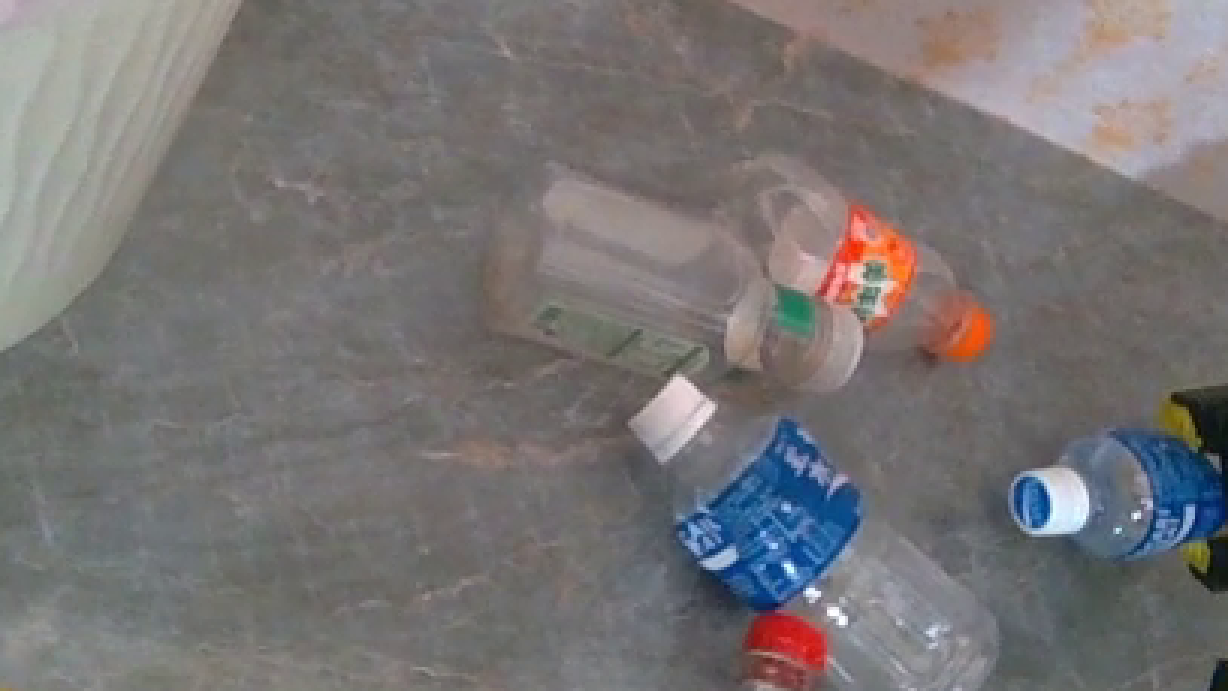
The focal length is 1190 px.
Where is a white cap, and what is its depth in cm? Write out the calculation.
Location: (680, 411)
Endpoints: (645, 445), (698, 391)
Size in the image = √((698 - 645)² + (445 - 391)²) = 76 px
Physical size ≈ 2.9 cm
Depth = focal length · physical size / size in the image = 1190 · 2.9 / 76 = 45.4 cm
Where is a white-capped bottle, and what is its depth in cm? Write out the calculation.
Location: (773, 520)
Endpoints: (754, 605), (862, 495)
Size in the image = √((862 - 754)² + (605 - 495)²) = 154 px
Physical size ≈ 5.8 cm
Depth = focal length · physical size / size in the image = 1190 · 5.8 / 154 = 44.8 cm
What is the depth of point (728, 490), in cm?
43.8
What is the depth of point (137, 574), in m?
0.373
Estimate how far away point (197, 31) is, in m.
0.292
